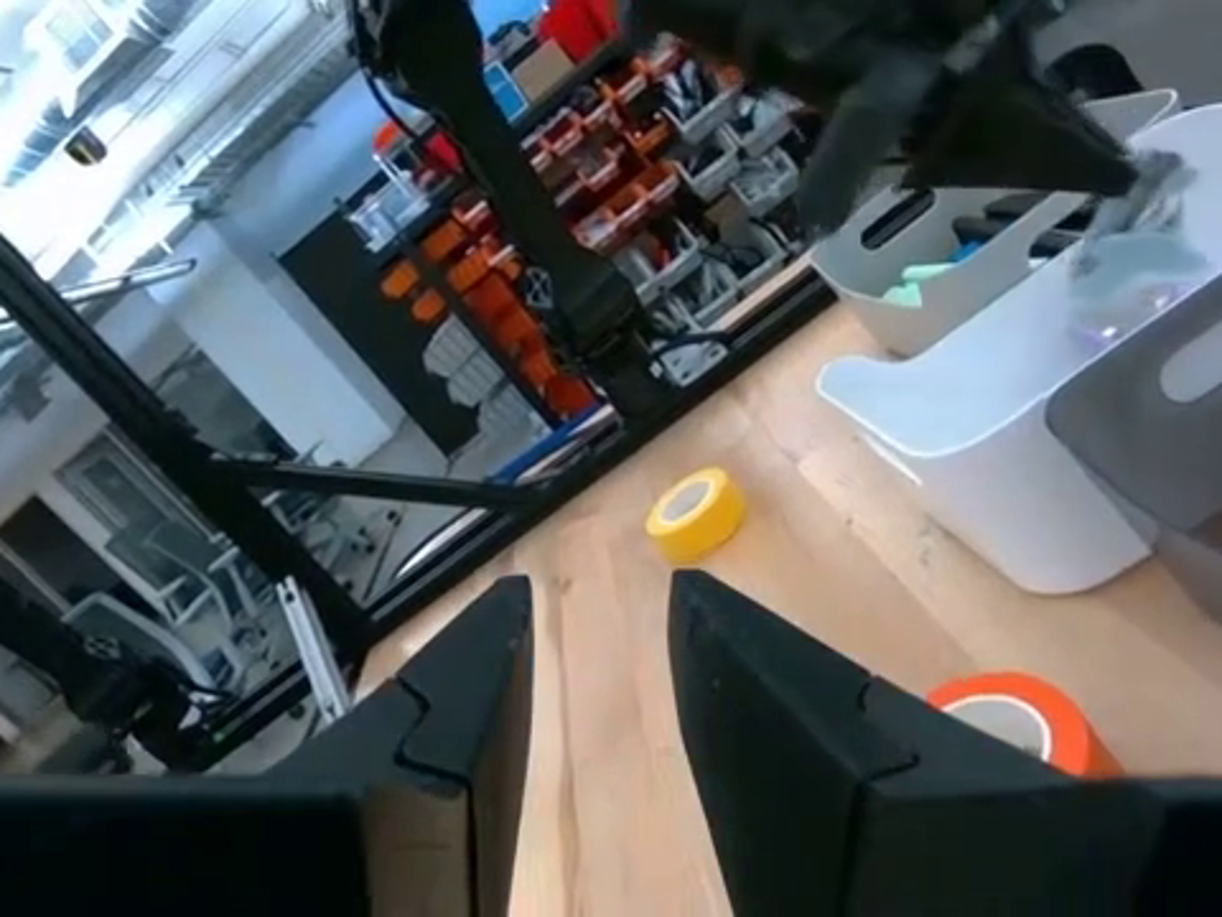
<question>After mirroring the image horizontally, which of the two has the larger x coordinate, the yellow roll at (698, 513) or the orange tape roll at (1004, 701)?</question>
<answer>The yellow roll</answer>
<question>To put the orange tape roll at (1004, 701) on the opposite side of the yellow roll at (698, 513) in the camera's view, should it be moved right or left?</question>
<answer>Left</answer>
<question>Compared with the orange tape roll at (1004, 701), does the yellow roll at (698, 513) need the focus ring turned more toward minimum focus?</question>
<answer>No</answer>
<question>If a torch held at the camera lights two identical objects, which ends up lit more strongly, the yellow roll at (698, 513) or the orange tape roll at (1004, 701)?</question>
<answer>The orange tape roll</answer>
